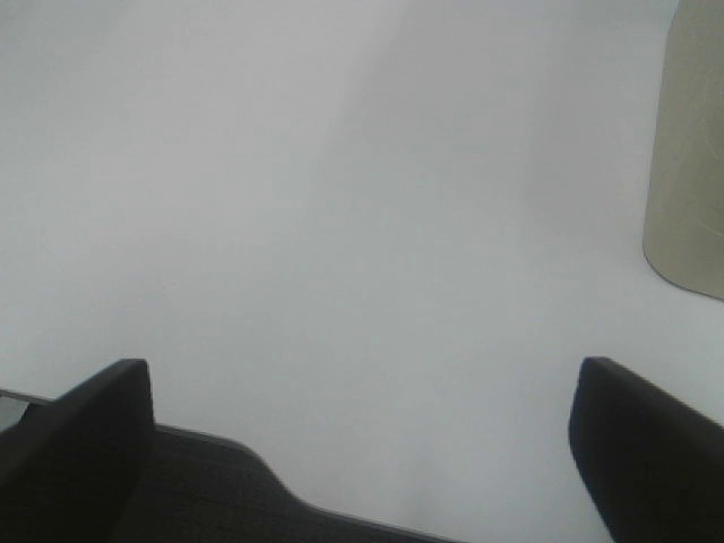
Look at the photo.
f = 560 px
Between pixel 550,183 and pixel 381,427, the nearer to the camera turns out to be pixel 381,427.
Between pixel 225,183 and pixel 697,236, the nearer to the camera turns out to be pixel 697,236.
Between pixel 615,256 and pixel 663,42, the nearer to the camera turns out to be pixel 615,256.
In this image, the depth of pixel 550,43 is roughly 52.1 centimeters.
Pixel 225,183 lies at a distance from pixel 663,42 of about 41.3 centimeters.
